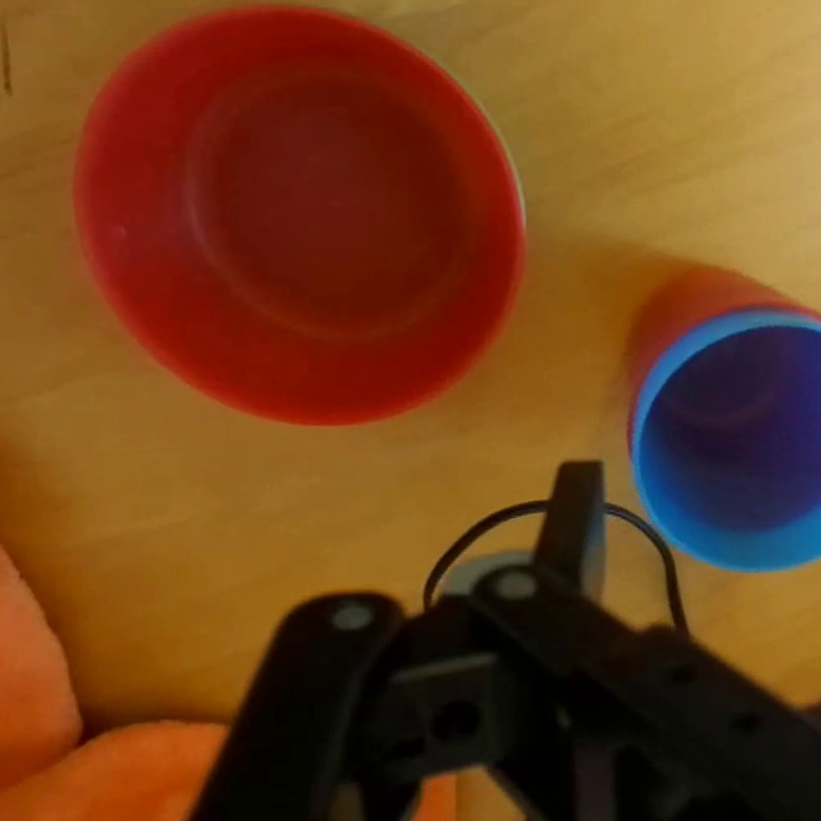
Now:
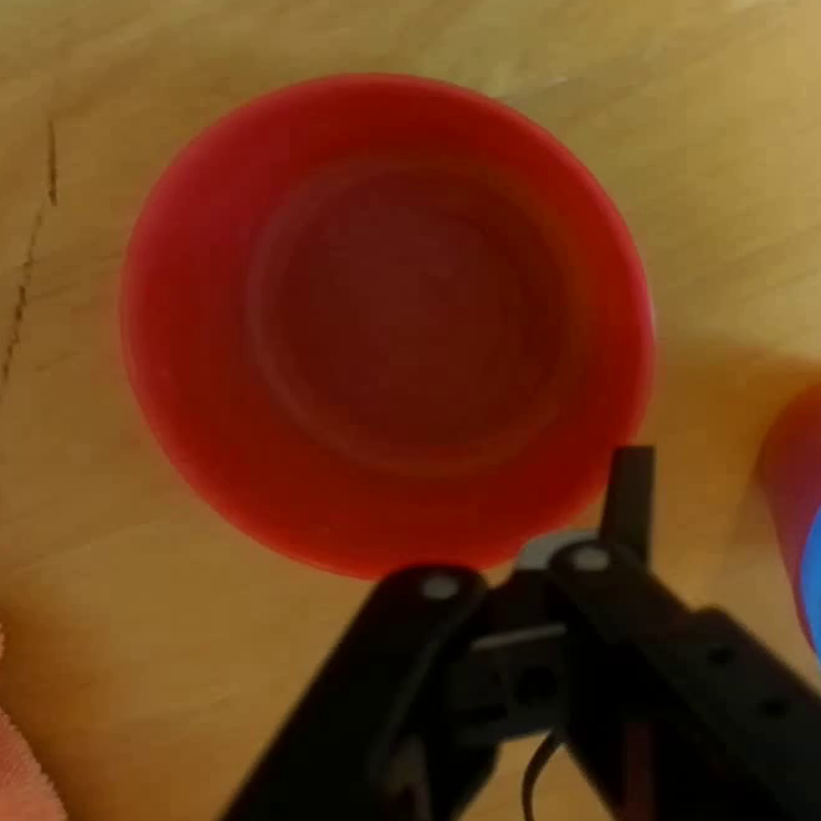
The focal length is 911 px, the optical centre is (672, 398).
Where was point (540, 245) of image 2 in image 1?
[440, 148]
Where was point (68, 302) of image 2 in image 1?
[26, 181]
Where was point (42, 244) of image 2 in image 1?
[0, 129]
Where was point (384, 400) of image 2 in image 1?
[306, 277]
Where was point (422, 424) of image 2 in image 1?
[340, 298]
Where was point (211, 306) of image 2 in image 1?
[152, 192]
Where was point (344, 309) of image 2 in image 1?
[269, 197]
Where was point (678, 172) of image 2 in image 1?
[561, 87]
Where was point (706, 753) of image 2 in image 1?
on the gripper
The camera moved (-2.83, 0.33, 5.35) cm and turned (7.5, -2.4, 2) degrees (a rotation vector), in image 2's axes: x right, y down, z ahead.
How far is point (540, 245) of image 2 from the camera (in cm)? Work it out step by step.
Match in image 1: (440, 148)
Lens distortion: small
Without the rotation = (440, 148) rotated by (-7.5, 2.4, -2) degrees = (479, 281)
Parallax in x = 479 - 540 = -61 px
Pixels from centre = 479 - 672 = -193 px
Depth = (focal length * move right - pixels from centre * move ahead) / parallax = (911 * (-2.83) - (-193) * 5.35) / (-61) = (-2578.13 - (-1032.55)) / (-61) = -1545.58 / (-61) = 25.3 cm
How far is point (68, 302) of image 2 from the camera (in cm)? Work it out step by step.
Match in image 1: (26, 181)
Lens distortion: small
Without the rotation = (26, 181) rotated by (-7.5, 2.4, -2) degrees = (89, 329)
Parallax in y = 329 - 302 = 27 px
Pixels from centre = 329 - 398 = -69 px
Depth = (focal length * move down - pixels from centre * move ahead) / parallax = (911 * 0.33 - (-69) * 5.35) / 27 = (300.63 - (-369.15)) / 27 = 669.78 / 27 = 24.8 cm
